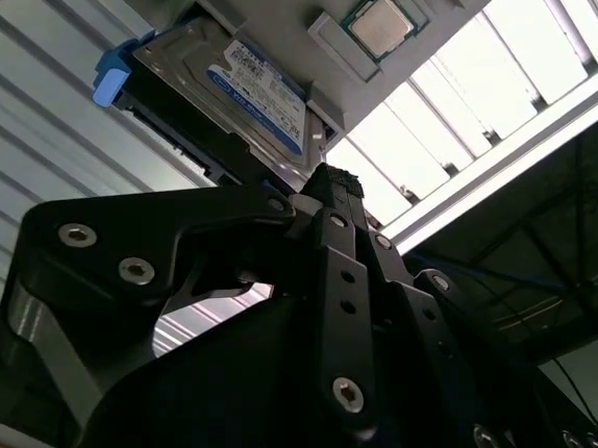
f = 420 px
Find the distance between the spot at pixel (468,27) and the camera. (in inches) Roughly is fine.
11 inches from the camera.
Is the disk at pixel (237,85) at a shallower depth than the chip at pixel (380,24)? Answer yes or no.
yes
Distance of the chip at pixel (380,24) relative to the disk at pixel (237,85)? (in inches) Roughly is fine.
That's roughly 5 inches.
Given 100 inches, is the spot at pixel (565,162) nearer the camera than that? Answer yes or no.
yes
Out of the spot at pixel (356,251) and the spot at pixel (589,103), which is closer in?
That's the spot at pixel (356,251).
closer one? the spot at pixel (454,346) / the spot at pixel (164,18)
the spot at pixel (454,346)
how far apart the spot at pixel (44,39) and the spot at pixel (356,251)
(in inches) Roughly is fine.
Close to 12 inches.
